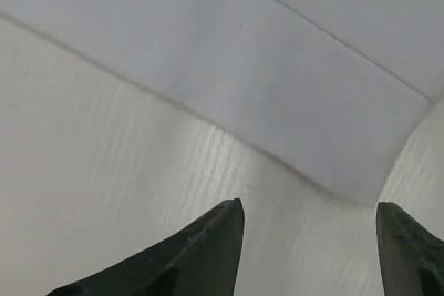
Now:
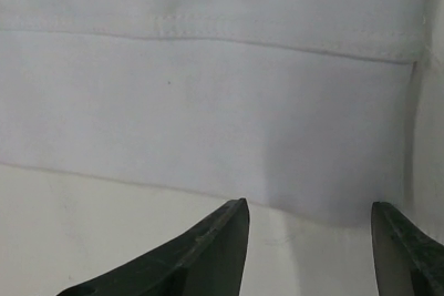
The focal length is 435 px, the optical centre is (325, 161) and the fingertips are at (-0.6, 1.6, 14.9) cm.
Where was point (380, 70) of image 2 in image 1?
[412, 96]
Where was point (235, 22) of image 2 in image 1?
[326, 14]
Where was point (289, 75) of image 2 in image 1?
[348, 71]
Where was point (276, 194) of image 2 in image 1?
[285, 149]
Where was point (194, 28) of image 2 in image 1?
out of view
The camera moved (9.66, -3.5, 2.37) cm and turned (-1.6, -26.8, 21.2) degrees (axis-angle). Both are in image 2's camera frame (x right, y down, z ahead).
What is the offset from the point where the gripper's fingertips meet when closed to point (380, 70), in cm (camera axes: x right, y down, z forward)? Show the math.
Match in image 1: (412, 96)
Lens distortion: small
Corrected for the turn = (412, 96) rotated by (1.6, 26.8, -21.2) degrees = (618, -9)
Shift in x = 618 - 380 = 238 px
Pixels from centre = 618 - 325 = 293 px
Depth = (focal length * move right - pixels from centre * move ahead) / shift = (435 * 9.66 - 293 * 2.37) / 238 = (4202.1 - 694.41) / 238 = 3507.69 / 238 = 14.7 cm
Right of the camera = (x - centre x) * depth / focal length = (380 - 325) * 14.7 / 435 = 1.9 cm
Down from the camera = (y - centre y) * depth / focal length = (70 - 161) * 14.7 / 435 = -3.1 cm
From the fingertips = (right, down, depth) - fingertips = (1.9, -3.1, 14.7) - (-0.6, 1.6, 14.9) = (2.5, -4.7, -0.2) cm
Between the fingers? no
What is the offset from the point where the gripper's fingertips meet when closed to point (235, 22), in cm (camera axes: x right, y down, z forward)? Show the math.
Match in image 1: (326, 14)
Lens distortion: small
Corrected for the turn = (326, 14) rotated by (1.6, 26.8, -21.2) degrees = (476, -42)
Shift in x = 476 - 235 = 241 px
Pixels from centre = 476 - 325 = 151 px
Depth = (focal length * move right - pixels from centre * move ahead) / shift = (435 * 9.66 - 151 * 2.37) / 241 = (4202.1 - 357.87) / 241 = 3844.23 / 241 = 16.0 cm
Right of the camera = (x - centre x) * depth / focal length = (235 - 325) * 16.0 / 435 = -3.3 cm
Down from the camera = (y - centre y) * depth / focal length = (22 - 161) * 16.0 / 435 = -5.1 cm
From the fingertips = (right, down, depth) - fingertips = (-3.3, -5.1, 16.0) - (-0.6, 1.6, 14.9) = (-2.7, -6.7, 1.1) cm
Between the fingers? no
